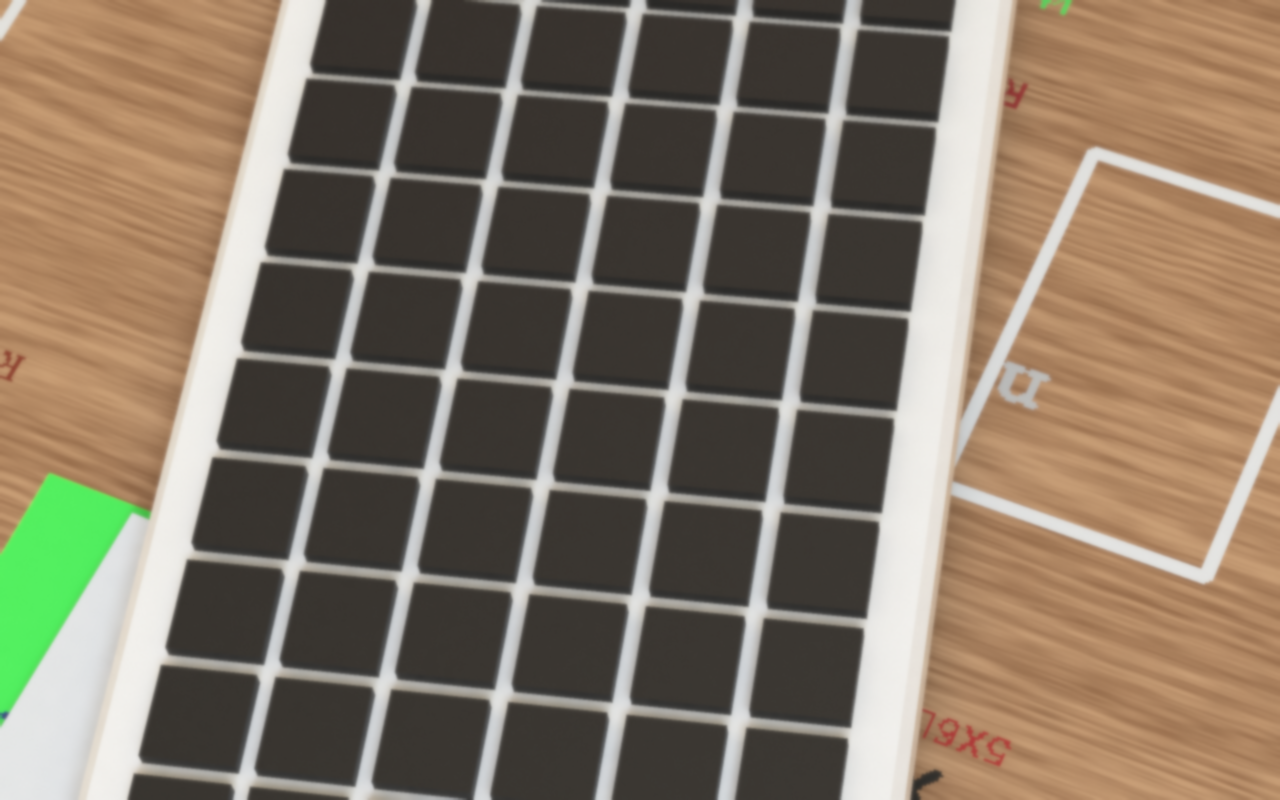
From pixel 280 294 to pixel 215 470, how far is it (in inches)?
1.36

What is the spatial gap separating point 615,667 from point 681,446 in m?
0.041

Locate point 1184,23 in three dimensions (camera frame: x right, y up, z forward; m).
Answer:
(0.097, 0.067, 0.628)

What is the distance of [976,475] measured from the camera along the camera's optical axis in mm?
588

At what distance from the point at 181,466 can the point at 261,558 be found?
2.3 centimetres

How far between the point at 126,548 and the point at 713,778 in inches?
4.53

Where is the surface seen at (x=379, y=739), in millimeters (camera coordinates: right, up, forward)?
(-41, -54, 557)

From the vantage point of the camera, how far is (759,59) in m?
0.610

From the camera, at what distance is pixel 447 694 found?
0.559 m

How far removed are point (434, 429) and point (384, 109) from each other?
63 millimetres

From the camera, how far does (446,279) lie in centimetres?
59.4

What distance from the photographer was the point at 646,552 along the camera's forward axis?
56.8 cm

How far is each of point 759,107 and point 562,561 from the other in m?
0.094

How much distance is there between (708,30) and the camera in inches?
24.17

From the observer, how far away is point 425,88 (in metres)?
0.614

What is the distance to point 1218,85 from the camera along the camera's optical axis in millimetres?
621

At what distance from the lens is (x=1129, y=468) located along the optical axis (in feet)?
1.921

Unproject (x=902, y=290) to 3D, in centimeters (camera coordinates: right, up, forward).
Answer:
(4.4, 1.8, 58.4)

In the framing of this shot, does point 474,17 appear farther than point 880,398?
Yes
